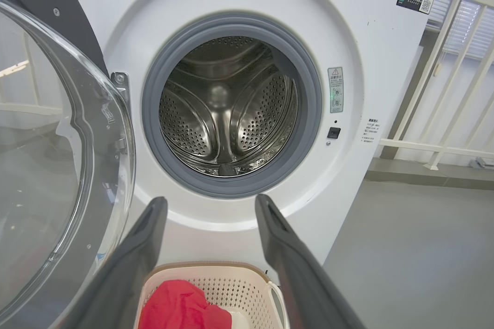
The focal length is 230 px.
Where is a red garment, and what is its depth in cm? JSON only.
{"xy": [177, 312], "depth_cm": 42.3}
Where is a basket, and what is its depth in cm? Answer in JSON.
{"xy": [237, 287], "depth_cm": 53.3}
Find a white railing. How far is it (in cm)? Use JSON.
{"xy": [470, 140], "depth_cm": 118.8}
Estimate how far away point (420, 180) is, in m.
1.199
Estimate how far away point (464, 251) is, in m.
0.809
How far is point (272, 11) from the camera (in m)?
0.343
